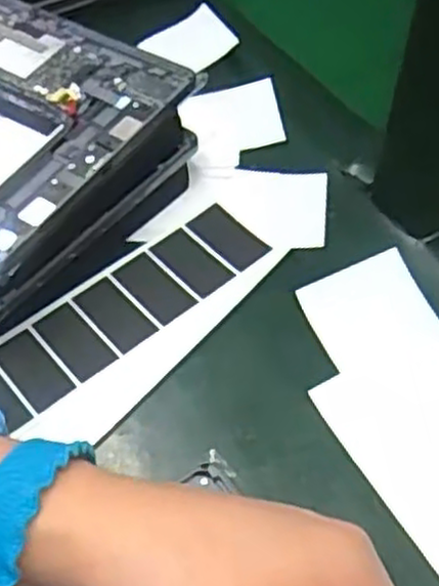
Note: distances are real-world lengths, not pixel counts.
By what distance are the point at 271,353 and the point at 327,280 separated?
0.051 meters

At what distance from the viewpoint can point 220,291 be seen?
16.35 inches

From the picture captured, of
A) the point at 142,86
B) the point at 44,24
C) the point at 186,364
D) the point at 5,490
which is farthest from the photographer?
the point at 44,24

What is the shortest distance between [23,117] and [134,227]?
0.089 metres

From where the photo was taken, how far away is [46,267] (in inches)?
15.75

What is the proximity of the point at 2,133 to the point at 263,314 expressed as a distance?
179 mm

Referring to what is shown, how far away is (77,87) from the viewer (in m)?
0.431

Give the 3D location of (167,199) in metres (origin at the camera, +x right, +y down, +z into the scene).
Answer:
(-0.031, -0.055, 0.454)

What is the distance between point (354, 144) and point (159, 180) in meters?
0.118

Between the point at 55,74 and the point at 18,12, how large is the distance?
6.9 centimetres

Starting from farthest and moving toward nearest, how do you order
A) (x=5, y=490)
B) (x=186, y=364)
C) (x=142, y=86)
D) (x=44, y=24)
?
(x=44, y=24) > (x=142, y=86) > (x=186, y=364) > (x=5, y=490)

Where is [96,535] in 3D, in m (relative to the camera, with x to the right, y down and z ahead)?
(-0.036, 0.071, 0.217)

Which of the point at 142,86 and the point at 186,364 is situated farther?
the point at 142,86

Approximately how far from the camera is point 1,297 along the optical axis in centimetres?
38.4

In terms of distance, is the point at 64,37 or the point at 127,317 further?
the point at 64,37

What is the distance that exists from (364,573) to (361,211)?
250 mm

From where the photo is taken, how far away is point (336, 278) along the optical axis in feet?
1.328

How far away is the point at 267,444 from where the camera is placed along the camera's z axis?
364 millimetres

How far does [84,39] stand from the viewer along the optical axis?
1.539 feet

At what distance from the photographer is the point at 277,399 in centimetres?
37.4

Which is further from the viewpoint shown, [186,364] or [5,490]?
[186,364]

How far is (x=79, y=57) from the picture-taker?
1.507ft

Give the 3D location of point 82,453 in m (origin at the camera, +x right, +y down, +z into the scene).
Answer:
(-0.045, 0.053, 0.243)
